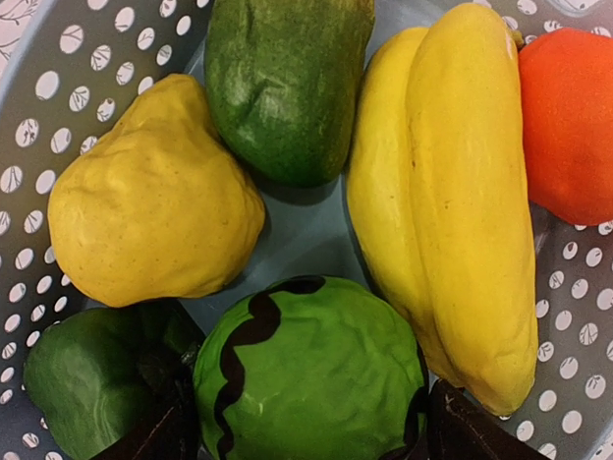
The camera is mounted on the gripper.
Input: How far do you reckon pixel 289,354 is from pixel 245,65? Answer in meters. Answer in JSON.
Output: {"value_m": 0.079}
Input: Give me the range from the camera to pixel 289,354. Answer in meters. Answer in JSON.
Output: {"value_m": 0.076}
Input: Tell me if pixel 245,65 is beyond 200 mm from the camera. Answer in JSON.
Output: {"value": false}
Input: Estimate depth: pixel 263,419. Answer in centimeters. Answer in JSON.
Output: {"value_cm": 7.0}
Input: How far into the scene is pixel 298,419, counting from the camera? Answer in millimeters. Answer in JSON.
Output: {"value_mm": 70}
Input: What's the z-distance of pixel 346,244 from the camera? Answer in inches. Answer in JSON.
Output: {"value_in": 5.5}
